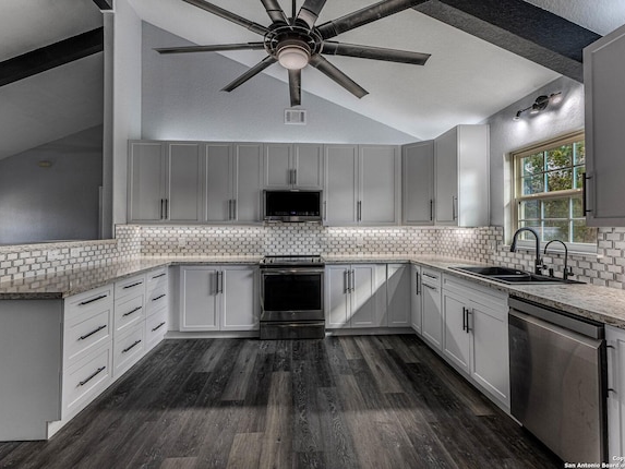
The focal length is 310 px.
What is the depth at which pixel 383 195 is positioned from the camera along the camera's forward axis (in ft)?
13.2

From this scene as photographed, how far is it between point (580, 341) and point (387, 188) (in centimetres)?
277

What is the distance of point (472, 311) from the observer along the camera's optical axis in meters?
2.48

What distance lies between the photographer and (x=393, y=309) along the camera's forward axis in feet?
12.1

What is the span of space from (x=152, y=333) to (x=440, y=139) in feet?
12.5

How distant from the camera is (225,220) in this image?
3.88 meters

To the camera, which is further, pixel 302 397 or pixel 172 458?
pixel 302 397

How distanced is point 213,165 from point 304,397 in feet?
9.29

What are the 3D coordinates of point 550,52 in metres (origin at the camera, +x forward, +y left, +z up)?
(2.03, -1.53, 1.17)

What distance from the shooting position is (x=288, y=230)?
420cm

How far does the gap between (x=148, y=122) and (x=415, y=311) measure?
4.13 meters

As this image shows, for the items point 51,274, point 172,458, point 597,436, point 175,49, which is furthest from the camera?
point 51,274

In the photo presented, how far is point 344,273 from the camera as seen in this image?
12.0ft

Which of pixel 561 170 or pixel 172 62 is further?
pixel 172 62

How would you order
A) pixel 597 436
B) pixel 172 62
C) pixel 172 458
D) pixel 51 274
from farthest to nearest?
pixel 172 62
pixel 51 274
pixel 172 458
pixel 597 436

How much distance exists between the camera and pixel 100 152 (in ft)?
11.0

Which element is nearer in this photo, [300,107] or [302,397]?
[302,397]

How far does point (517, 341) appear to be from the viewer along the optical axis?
1923mm

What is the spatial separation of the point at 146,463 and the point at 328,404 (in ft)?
3.81

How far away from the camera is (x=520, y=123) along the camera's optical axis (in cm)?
288

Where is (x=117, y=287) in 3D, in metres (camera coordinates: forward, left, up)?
(2.53, 1.59, -0.43)

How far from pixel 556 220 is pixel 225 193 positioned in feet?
11.1

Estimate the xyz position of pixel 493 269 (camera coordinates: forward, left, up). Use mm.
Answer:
(3008, -1730, -340)
